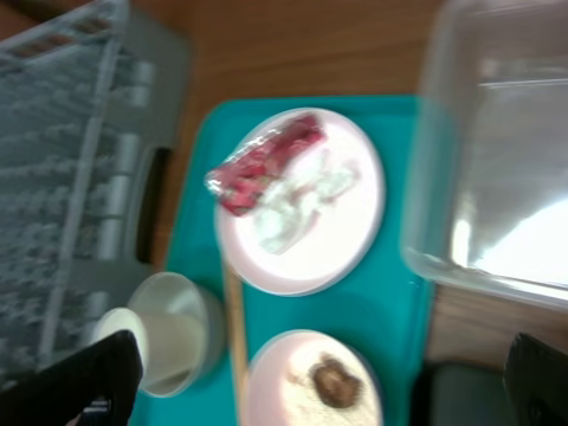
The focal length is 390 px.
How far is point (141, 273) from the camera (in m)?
0.47
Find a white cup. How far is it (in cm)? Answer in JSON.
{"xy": [170, 333], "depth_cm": 35.5}
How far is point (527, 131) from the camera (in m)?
0.30
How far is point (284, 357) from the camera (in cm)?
34.5
